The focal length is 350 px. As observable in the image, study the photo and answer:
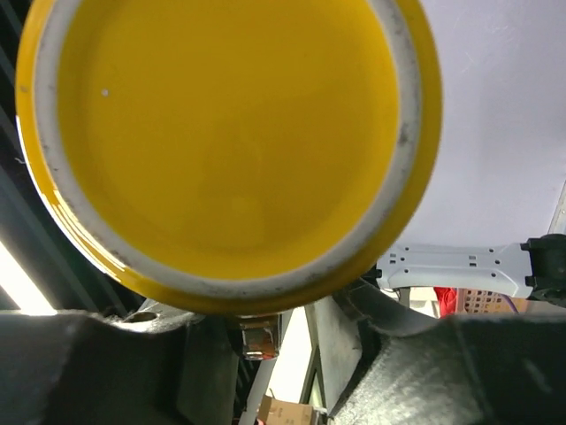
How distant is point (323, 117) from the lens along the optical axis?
7.0 cm

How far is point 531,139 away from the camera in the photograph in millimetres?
653

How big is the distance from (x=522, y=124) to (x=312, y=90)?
73.9 centimetres

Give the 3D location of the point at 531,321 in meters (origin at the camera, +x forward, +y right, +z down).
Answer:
(0.034, 0.025, 0.011)

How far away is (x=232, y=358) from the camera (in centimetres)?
7.7

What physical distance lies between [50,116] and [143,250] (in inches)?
1.18

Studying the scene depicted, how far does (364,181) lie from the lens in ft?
0.229

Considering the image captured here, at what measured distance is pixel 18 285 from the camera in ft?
5.542

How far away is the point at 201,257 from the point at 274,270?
15mm

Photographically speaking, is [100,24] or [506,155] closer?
[100,24]

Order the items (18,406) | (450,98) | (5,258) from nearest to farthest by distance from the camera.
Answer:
(18,406), (450,98), (5,258)

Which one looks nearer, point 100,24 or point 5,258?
point 100,24

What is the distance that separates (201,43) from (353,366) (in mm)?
65

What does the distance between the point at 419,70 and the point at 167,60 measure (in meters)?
0.049

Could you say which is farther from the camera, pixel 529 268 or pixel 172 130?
pixel 529 268

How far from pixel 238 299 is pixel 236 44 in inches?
1.99

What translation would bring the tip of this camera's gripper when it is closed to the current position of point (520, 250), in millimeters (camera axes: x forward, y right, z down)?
(310, 322, 32)

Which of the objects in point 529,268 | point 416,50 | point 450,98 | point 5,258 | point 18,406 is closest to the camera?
point 18,406

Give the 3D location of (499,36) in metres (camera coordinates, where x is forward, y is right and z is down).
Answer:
(0.573, 0.363, -0.297)

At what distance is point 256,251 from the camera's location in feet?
0.231

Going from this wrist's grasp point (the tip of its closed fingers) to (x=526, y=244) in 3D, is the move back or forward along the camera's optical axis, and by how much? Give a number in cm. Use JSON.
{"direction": "forward", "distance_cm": 31.1}

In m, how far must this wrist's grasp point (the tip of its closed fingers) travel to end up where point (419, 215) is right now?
0.747

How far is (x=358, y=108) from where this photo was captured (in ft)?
0.228

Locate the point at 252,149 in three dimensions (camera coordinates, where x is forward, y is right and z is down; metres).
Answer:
(0.070, -0.006, -0.013)

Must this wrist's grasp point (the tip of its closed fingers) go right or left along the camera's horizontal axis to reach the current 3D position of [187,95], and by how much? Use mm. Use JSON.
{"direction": "left", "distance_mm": 17}

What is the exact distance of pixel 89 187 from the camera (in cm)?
6.7

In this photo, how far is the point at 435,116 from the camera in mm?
66
